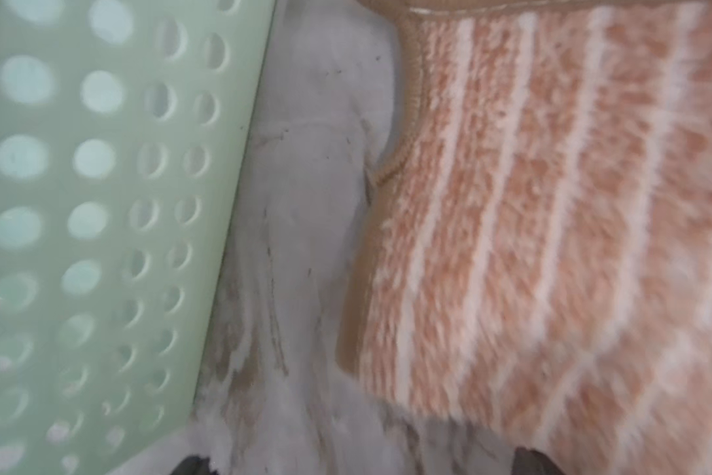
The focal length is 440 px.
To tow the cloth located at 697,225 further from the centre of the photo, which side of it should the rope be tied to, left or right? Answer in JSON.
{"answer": "right"}
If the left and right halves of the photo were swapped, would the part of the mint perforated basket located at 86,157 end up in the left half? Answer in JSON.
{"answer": "no"}
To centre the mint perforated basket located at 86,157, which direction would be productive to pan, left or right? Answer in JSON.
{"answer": "left"}
